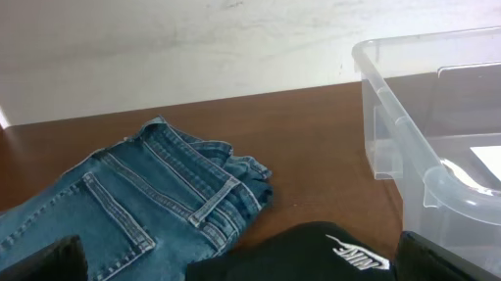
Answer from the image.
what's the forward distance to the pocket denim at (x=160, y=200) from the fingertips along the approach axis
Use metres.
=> roughly 0.20 metres
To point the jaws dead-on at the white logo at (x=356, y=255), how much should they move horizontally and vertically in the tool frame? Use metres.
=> 0.08 metres right / 0.10 metres down
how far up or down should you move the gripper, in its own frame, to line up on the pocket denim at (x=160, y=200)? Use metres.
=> 0.13 metres down
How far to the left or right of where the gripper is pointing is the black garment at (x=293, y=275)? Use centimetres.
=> 4 centimetres right
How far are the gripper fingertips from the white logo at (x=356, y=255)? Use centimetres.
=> roughly 16 centimetres
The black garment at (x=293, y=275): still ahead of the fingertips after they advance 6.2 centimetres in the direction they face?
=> yes
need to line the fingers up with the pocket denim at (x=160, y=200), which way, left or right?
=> left
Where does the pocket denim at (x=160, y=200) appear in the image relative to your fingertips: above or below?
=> above
